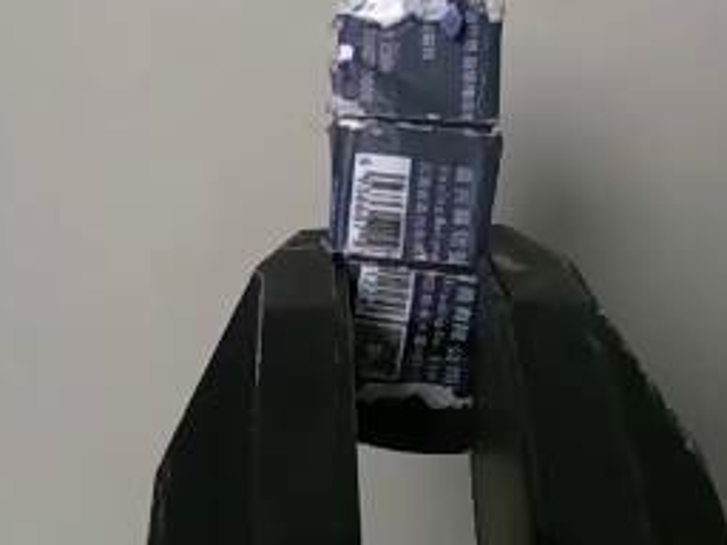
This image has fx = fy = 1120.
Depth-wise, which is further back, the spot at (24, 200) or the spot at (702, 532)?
The spot at (24, 200)
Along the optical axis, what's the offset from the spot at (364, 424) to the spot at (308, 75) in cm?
~7.0 centimeters
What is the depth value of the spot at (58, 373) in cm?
~18.7 centimeters
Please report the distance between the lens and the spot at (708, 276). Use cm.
~18.7 centimeters
